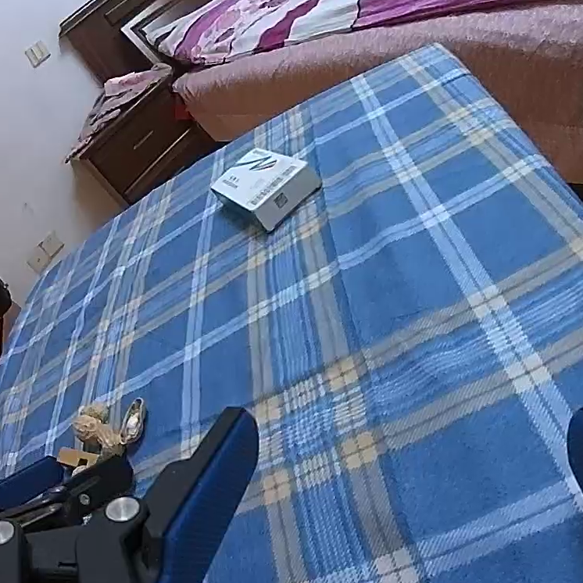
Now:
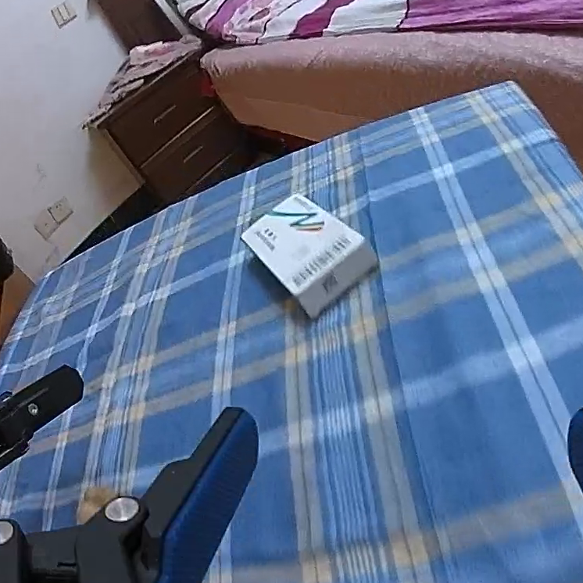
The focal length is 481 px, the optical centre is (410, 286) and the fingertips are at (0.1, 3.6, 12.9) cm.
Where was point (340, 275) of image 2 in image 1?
[289, 194]
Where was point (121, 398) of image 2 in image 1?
[114, 336]
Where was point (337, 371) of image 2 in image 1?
[288, 262]
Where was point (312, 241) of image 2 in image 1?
[266, 174]
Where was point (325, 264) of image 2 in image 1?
[276, 186]
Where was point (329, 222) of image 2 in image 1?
[280, 159]
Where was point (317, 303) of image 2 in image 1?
[273, 220]
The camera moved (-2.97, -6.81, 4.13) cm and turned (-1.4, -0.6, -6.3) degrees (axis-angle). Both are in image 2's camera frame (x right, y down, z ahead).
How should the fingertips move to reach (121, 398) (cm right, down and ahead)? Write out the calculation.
In image 1: (114, 336)
Lens distortion: too large to triangulate
Depth: about 26.5 cm
Right of the camera: about -18.8 cm
Down from the camera: about 7.3 cm
From the fingertips = (right, down, depth) - fingertips = (-18.8, 7.3, 26.5) - (0.1, 3.6, 12.9) = (-18.9, 3.7, 13.6) cm
Between the fingers? no
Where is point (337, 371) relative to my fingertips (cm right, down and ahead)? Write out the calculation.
In image 1: (288, 262)
Lens distortion: small
Corrected for the turn = (288, 262) rotated by (1.4, 0.6, 6.3) degrees = (297, 237)
Parallax in y = 237 - 371 = -134 px
Pixels from centre = 237 - 286 = -49 px
Depth = (focal length * move down - pixels from centre * move ahead) / parallax = (481 * (-6.81) - (-49) * 4.13) / (-134) = (-3275.61 - (-202.37)) / (-134) = -3073.24 / (-134) = 22.9 cm
Right of the camera = (x - centre x) * depth / focal length = (337 - 410) * 22.9 / 481 = -3.5 cm
Down from the camera = (y - centre y) * depth / focal length = (371 - 286) * 22.9 / 481 = 4.0 cm
From the fingertips = (right, down, depth) - fingertips = (-3.5, 4.0, 22.9) - (0.1, 3.6, 12.9) = (-3.6, 0.4, 10.0) cm
Between the fingers? no
